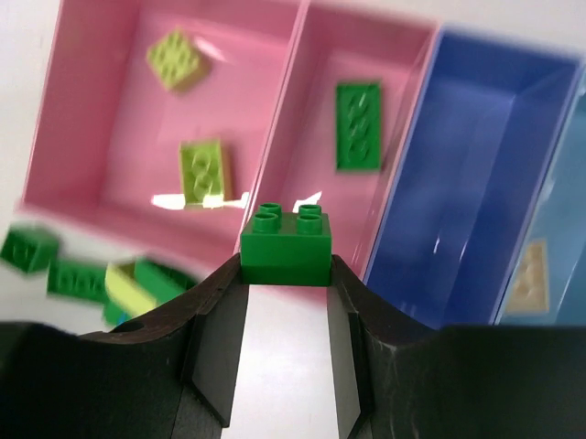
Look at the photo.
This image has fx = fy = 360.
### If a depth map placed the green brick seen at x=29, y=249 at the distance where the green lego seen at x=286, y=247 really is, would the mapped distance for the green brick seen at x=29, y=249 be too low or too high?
too low

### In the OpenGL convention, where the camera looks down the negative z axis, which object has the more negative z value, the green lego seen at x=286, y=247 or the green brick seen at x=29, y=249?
the green brick

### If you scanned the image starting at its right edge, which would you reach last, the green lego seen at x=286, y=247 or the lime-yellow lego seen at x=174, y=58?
the lime-yellow lego

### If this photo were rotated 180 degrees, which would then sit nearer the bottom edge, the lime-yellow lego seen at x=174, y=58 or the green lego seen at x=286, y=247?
the lime-yellow lego

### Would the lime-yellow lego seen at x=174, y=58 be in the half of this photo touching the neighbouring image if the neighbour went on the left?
yes

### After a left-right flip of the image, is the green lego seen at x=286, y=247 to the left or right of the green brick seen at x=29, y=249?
left

